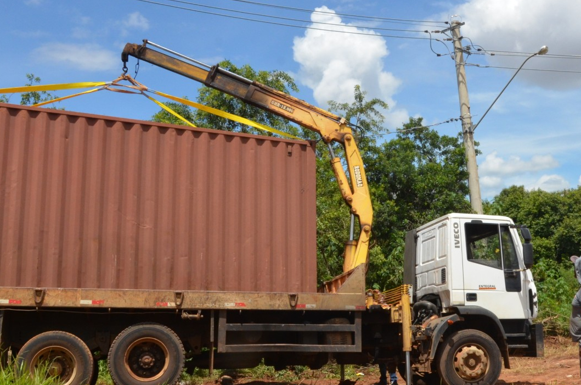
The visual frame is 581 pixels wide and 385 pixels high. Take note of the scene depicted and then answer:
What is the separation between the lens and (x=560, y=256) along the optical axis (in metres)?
40.9

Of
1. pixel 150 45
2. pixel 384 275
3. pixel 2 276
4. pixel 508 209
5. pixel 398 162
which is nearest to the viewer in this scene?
pixel 2 276

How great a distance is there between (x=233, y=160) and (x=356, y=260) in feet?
7.59

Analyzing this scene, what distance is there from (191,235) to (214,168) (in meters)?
0.95

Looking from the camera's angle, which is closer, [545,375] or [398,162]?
[545,375]

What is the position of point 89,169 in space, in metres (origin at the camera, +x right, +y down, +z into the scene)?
(-2.45, -0.28, 9.26)

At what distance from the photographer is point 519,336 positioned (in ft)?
32.6

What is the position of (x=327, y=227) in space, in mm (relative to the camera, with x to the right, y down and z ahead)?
(858, 787, 16429)

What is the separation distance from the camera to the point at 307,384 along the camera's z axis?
459 inches

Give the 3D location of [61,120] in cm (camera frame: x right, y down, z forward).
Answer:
(-277, -88, 922)

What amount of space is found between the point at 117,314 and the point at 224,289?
4.38 feet

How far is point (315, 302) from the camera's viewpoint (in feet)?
31.4

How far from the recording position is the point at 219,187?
971cm

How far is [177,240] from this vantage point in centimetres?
945

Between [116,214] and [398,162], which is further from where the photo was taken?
[398,162]

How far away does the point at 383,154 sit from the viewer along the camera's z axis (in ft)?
70.6

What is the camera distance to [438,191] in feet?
69.7

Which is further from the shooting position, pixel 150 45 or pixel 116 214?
pixel 150 45

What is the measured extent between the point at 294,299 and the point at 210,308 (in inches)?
42.7

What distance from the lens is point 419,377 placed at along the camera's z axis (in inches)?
407

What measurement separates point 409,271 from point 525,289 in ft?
6.54

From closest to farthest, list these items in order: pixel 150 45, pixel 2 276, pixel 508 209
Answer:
pixel 2 276 < pixel 150 45 < pixel 508 209

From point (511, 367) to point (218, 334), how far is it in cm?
736
